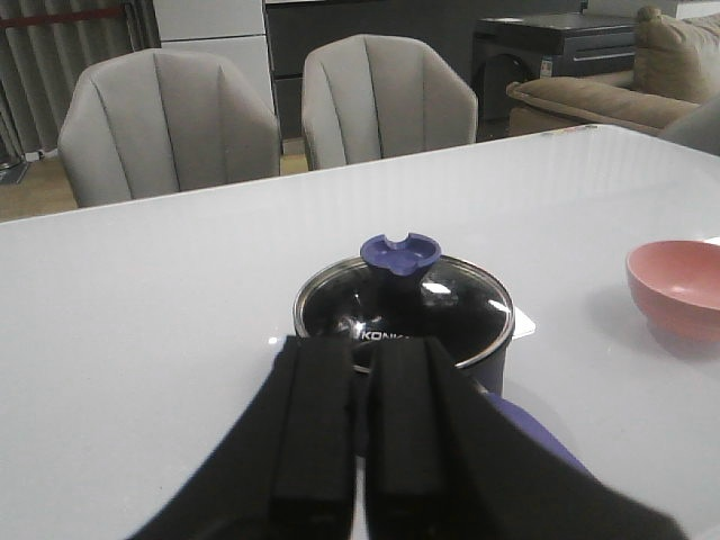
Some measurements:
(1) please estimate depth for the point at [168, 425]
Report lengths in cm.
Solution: Estimated at 45.0 cm.
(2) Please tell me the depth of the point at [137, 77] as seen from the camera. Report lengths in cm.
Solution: That's 130.5 cm.
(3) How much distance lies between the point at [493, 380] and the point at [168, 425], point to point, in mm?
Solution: Best guess: 261 mm.
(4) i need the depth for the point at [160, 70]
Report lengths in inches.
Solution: Somewhere near 52.5 in.
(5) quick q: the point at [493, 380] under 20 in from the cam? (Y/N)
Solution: Y
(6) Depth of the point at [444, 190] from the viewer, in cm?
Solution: I'd say 87.7 cm.
